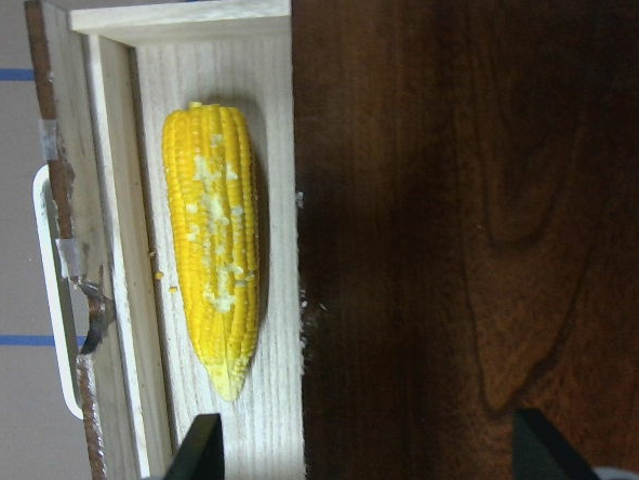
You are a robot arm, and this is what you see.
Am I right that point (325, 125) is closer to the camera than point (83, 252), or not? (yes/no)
Yes
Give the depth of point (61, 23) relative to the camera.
Around 25.5 centimetres
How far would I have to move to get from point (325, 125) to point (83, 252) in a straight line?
Around 14.6 centimetres
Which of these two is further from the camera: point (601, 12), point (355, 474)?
Point (355, 474)
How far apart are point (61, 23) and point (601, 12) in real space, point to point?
Around 25.7 centimetres
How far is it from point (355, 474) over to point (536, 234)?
Around 15.2 centimetres
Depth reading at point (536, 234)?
Around 23.7 centimetres
